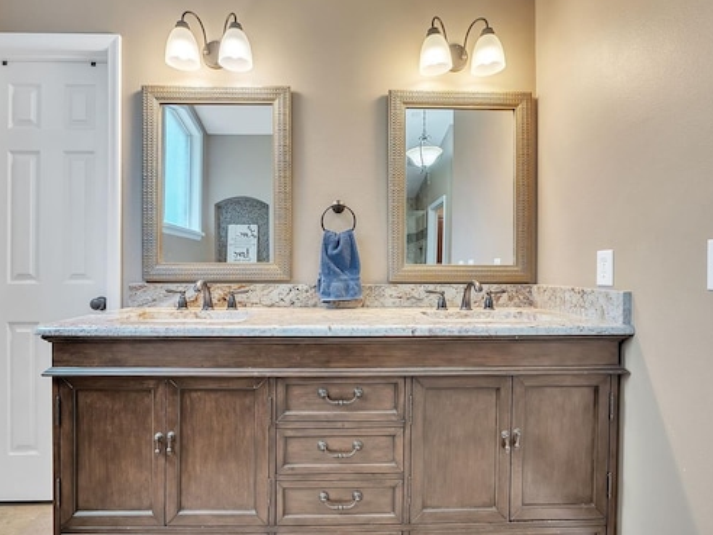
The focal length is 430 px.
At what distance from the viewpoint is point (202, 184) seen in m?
1.78

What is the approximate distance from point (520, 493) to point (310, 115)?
5.19 feet

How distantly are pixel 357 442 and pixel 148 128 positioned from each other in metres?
1.47

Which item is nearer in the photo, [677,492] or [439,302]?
[677,492]

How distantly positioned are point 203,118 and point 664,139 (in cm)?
160

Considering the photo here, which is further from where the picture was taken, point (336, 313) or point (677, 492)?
point (336, 313)

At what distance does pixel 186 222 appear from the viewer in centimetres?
178

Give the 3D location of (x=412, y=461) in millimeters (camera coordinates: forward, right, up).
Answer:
(1263, 163, -576)

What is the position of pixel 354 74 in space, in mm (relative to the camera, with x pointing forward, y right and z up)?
(1845, -13, 811)

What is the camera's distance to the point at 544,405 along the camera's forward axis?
4.28 ft

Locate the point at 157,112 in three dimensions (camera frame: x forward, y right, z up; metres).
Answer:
(1.76, -0.82, 0.64)

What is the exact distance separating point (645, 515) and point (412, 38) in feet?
6.15

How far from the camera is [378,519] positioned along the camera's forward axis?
4.14ft

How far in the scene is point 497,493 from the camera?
129 centimetres

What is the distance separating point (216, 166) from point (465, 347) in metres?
1.23

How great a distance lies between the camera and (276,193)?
5.87 ft

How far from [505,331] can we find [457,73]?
117 cm

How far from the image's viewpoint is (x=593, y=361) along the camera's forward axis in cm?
132

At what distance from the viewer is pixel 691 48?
1082mm

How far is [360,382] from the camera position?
127cm

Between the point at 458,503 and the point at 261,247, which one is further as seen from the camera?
the point at 261,247
